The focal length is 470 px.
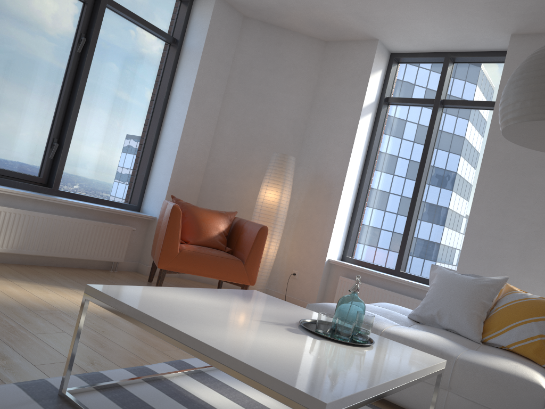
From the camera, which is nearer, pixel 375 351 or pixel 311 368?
pixel 311 368

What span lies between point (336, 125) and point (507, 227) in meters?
2.03

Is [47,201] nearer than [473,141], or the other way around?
[47,201]

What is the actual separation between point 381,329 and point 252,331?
1200 mm

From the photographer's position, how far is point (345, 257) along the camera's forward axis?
5218 millimetres

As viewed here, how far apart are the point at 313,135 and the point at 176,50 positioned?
1.75 meters

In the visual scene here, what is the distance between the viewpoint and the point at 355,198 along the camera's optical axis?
525 cm

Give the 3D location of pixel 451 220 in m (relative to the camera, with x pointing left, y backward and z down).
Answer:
(-1.80, -4.75, 0.16)

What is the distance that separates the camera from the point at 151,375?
85.4 inches

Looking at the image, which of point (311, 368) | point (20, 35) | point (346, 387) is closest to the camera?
point (346, 387)

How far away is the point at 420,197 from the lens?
4924 mm

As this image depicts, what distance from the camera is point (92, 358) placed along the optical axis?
2.29 meters

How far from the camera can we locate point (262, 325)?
1864 millimetres

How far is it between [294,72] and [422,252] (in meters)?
2.43

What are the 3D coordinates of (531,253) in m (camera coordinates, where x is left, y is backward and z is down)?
(-2.13, -3.88, 0.40)

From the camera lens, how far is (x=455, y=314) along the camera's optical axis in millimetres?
2988

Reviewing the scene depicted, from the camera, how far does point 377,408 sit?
2530mm

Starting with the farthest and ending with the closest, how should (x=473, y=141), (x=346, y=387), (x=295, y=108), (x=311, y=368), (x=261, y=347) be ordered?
(x=295, y=108) → (x=473, y=141) → (x=261, y=347) → (x=311, y=368) → (x=346, y=387)

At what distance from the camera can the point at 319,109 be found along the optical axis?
5.34m

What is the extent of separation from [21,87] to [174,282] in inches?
89.3

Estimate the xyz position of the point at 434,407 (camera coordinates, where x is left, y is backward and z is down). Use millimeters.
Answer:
(-695, -2032, 872)

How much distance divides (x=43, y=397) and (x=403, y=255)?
3792 mm

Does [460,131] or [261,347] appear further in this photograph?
[460,131]
